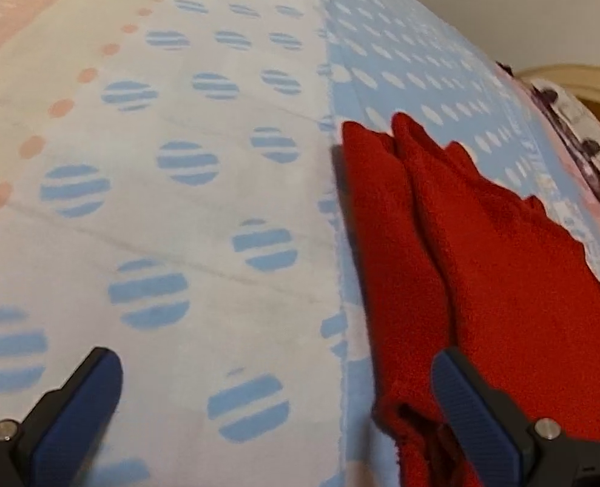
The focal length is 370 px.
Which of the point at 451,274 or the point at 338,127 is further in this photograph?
the point at 338,127

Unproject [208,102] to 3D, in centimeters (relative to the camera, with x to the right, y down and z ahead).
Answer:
(-5.2, -8.1, 19.8)

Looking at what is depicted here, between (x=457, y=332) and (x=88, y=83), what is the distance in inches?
8.54

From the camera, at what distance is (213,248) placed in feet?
0.49

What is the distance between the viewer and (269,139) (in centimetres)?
20.6

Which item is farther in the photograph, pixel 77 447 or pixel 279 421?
pixel 279 421

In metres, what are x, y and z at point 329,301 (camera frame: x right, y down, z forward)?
(0.013, 0.026, 0.165)

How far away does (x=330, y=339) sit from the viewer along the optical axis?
0.507 feet

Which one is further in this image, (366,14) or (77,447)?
(366,14)

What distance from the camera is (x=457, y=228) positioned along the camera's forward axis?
19.6 centimetres

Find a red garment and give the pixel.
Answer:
(485, 268)

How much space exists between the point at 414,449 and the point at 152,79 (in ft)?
0.76

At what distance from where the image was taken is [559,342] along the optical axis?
0.23 m

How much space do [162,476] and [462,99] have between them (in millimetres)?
548

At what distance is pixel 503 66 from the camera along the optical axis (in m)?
1.60

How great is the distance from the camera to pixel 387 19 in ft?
1.76

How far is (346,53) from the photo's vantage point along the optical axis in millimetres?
339

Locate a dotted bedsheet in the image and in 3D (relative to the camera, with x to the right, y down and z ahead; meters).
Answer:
(176, 219), at (-0.051, -0.010, 0.148)

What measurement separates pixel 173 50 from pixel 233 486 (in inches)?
9.50
